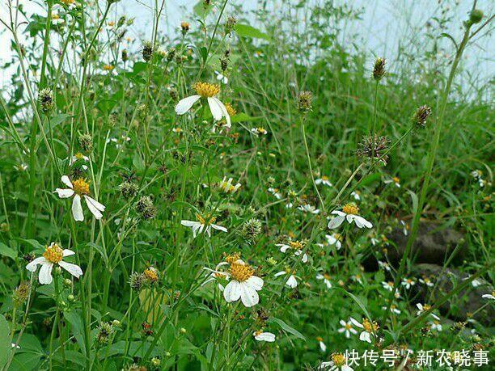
The physical width of the white flower at 51,260 comes out to three centimetres.
The distance from the camera to the white flower at 51,260 is fifty-one centimetres.
The white flower at 51,260 and the green leaf at 287,327 sit about fifteen centimetres from each other.
